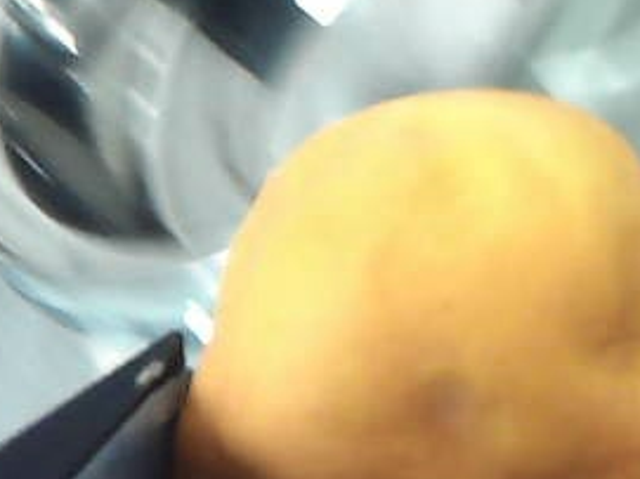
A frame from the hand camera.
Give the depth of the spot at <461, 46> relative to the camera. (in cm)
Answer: Approx. 39.1 cm
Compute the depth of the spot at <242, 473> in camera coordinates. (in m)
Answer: Approx. 0.104 m
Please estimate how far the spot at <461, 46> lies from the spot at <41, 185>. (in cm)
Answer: Approx. 15.6 cm
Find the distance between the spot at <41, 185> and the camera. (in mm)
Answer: Approx. 357 mm
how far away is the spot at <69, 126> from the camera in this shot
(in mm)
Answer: Approx. 399 mm
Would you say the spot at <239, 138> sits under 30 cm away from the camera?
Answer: No
